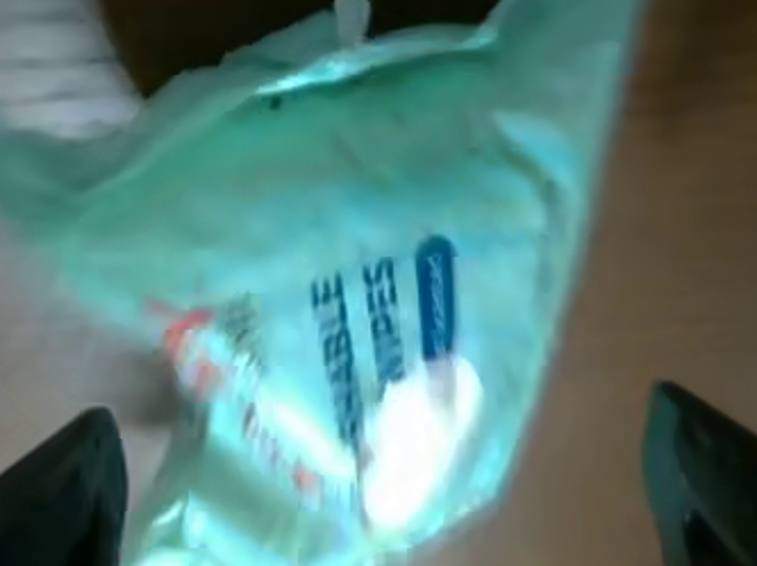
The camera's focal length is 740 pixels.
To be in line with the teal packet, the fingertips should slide 0.5 cm to the left.
